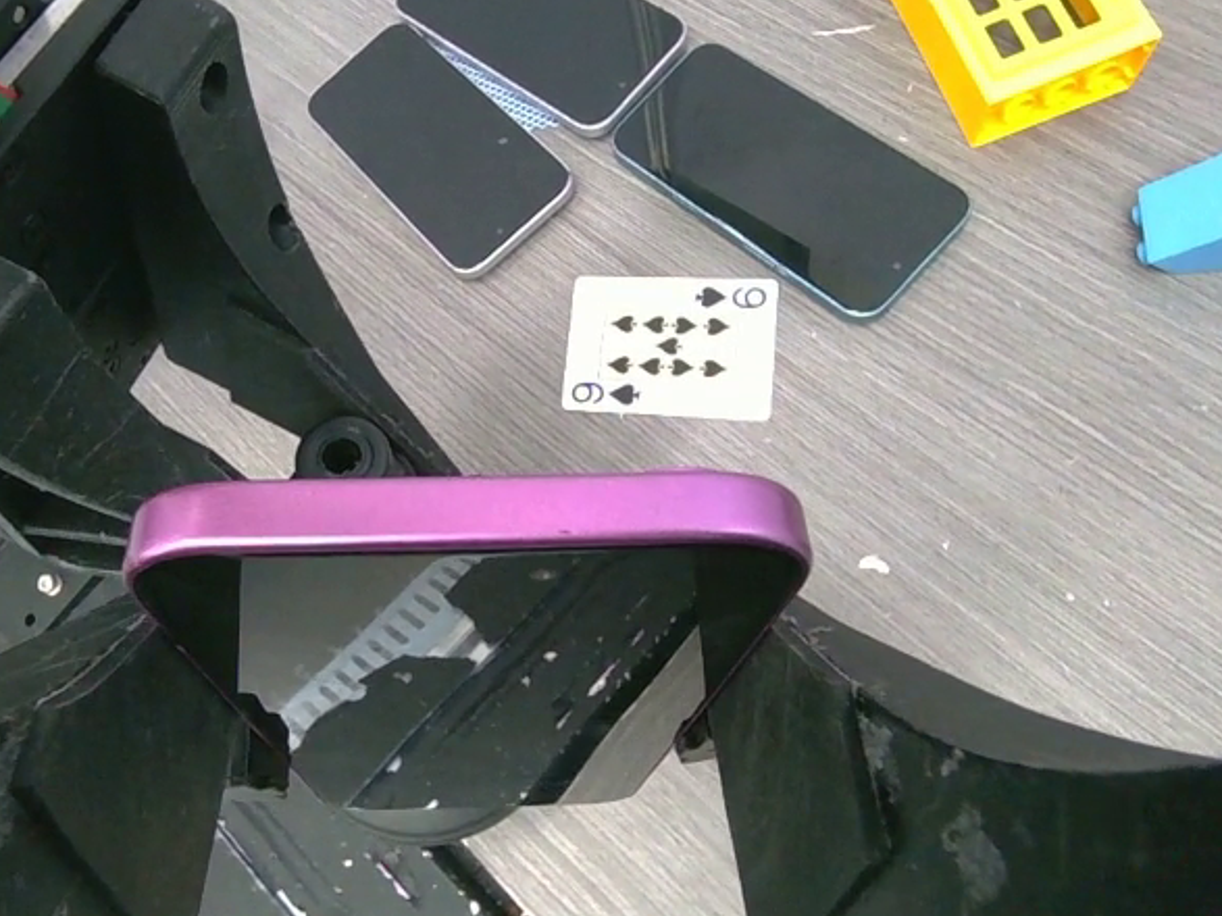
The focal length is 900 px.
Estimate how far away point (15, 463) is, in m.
0.125
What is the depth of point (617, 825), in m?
0.348
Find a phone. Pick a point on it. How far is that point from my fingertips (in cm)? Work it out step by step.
Where the fingertips would meet: pixel (475, 569), depth ≈ 14.9 cm
Phone: pixel (471, 517), depth ≈ 9.0 cm
Ahead = object depth - fingertip depth = 9.0 - 14.9 = -5.9 cm
Right of the fingertips ≈ 0.1 cm
Down from the fingertips ≈ -1.2 cm
Total distance = sqrt(ahead^2 + right^2 + down^2) = sqrt((-5.9)^2 + 0.1^2 + (-1.2)^2) = 6.0 cm
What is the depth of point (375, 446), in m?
0.179
